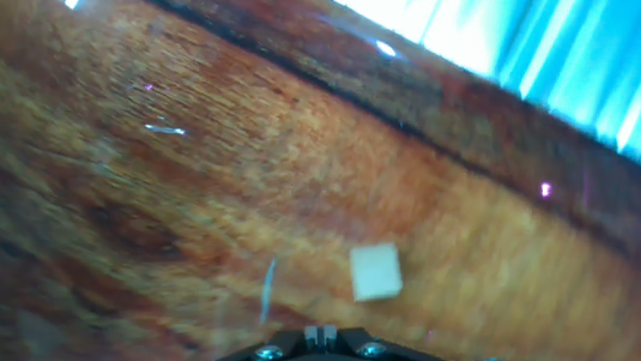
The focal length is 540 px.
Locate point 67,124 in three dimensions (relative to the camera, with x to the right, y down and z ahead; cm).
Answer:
(-18.4, -4.1, 40.1)

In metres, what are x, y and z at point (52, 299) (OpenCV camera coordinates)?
(-0.194, 0.086, 0.395)

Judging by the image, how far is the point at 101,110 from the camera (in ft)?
1.317

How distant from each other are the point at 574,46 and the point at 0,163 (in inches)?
16.93

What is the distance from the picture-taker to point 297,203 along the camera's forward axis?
397 millimetres

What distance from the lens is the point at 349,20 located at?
403mm

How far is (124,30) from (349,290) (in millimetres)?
252

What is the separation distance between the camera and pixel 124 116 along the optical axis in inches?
15.79

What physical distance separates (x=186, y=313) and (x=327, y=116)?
0.578 ft

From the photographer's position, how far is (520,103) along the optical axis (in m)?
0.399

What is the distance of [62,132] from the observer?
0.401 metres

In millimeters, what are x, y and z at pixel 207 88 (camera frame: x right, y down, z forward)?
(-83, -68, 401)

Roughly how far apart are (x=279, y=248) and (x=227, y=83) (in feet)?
0.419

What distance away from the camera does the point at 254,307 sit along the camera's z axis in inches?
15.50

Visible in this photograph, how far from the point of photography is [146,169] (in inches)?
15.71

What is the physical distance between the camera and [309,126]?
0.400m

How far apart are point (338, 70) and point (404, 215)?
0.118m

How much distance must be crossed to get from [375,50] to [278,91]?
0.078 meters
